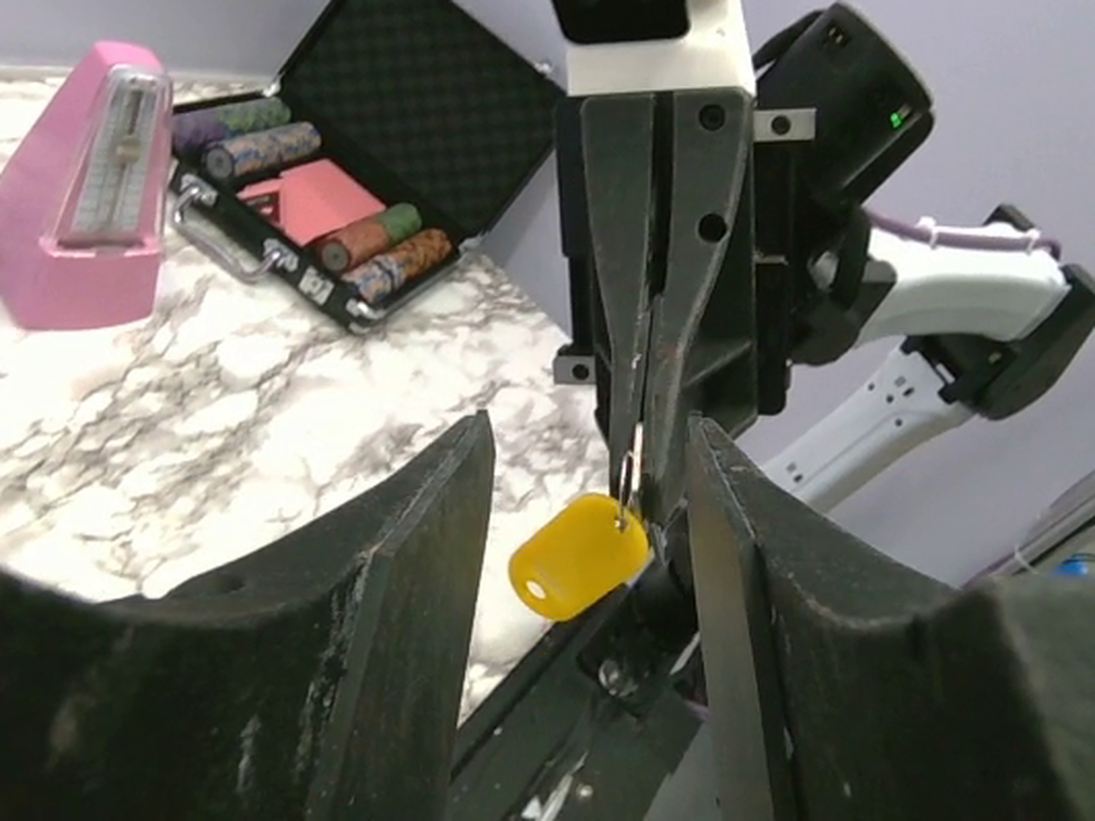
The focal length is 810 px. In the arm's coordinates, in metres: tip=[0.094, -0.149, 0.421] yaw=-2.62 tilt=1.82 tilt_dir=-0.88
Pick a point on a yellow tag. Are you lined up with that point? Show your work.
Yellow tag: at (583, 552)
Going straight down, the gripper lands: below the image
Error right in the image ≈ 0.023 m
Error up in the image ≈ 0.014 m
Image right, in the arm's axes = (cos(yaw), sin(yaw)) = (cos(-2.62), sin(-2.62)) = (-0.867, -0.498)
Image up, in the arm's axes = (-sin(yaw), cos(yaw)) = (0.498, -0.867)
Move = error right · image right + error up · image up = 0.023 · (-0.867, -0.498) + 0.014 · (0.498, -0.867) = (-0.013, -0.024) m
Target = tip + move = (0.094, -0.149) + (-0.013, -0.024) = (0.081, -0.173) m
Distance to move = √((-0.013)² + (-0.024)²) = 0.027 m
Lined up (within 0.02 m)? 0.027 ≥ 0.02, so no
